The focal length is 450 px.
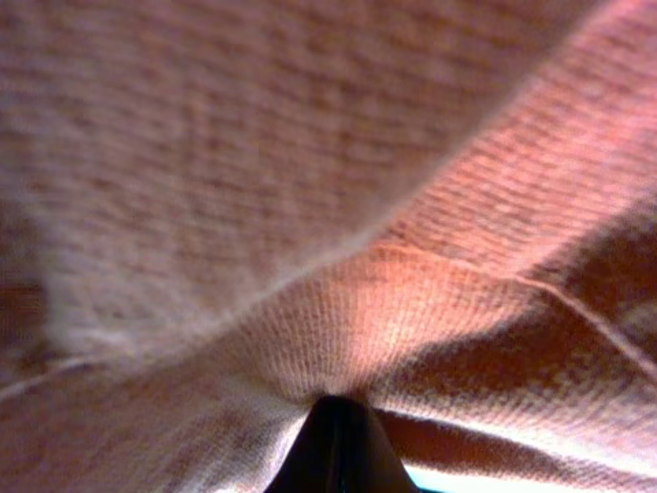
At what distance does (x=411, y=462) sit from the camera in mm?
102

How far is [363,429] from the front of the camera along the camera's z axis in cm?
7.0

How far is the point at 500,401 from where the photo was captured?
87mm

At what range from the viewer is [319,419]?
7.4cm

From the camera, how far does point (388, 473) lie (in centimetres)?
5.9

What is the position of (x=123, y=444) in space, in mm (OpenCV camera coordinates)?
(-44, 43, 97)

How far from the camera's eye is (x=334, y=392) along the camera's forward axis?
0.304ft

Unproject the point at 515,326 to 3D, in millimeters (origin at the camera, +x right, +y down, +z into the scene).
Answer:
(34, 15, 80)

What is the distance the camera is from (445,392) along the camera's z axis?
0.293 feet

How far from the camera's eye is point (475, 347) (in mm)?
83

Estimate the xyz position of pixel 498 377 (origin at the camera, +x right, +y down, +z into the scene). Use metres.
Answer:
(0.033, 0.025, 0.085)

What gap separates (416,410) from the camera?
0.094 metres

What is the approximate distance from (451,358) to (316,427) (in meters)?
0.030
